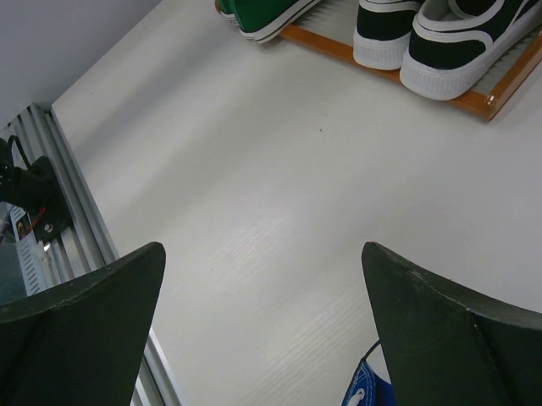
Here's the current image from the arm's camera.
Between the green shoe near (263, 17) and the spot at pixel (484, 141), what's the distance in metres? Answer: 0.340 m
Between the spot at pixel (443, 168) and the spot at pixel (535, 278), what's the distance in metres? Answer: 0.134 m
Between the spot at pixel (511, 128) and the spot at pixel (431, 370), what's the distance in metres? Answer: 0.358 m
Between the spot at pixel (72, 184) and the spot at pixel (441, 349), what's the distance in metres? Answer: 0.653 m
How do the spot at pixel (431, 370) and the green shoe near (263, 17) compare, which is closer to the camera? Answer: the spot at pixel (431, 370)
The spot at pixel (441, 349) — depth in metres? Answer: 0.083 m
